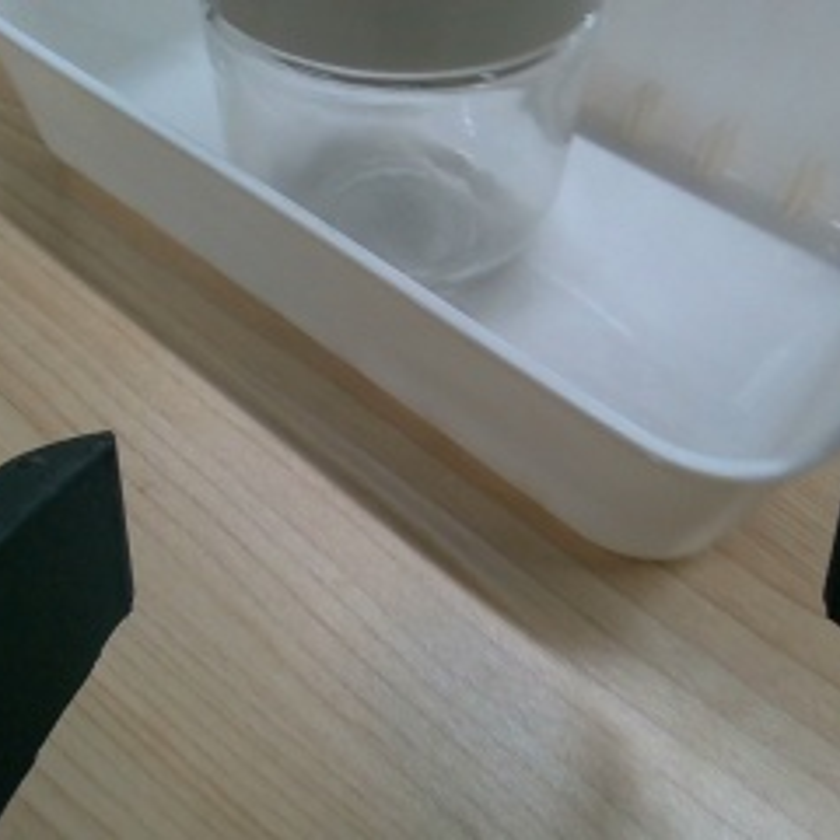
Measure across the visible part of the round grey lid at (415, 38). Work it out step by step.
Actual size ~ 5.5 cm
Edge pixels: (250, 38), (561, 38)
Apparent size = 561 - 250 = 311 px
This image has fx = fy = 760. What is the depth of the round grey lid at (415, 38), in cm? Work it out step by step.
Depth = focal length * actual size / apparent size = 760 * 5.5 / 311 = 13.4 cm
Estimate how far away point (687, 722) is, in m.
0.140
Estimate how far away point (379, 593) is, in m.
0.152
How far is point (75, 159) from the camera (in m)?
0.200
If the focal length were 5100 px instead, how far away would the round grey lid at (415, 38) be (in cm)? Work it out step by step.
Depth = focal length * actual size / apparent size = 5100 * 5.5 / 311 = 90.2 cm
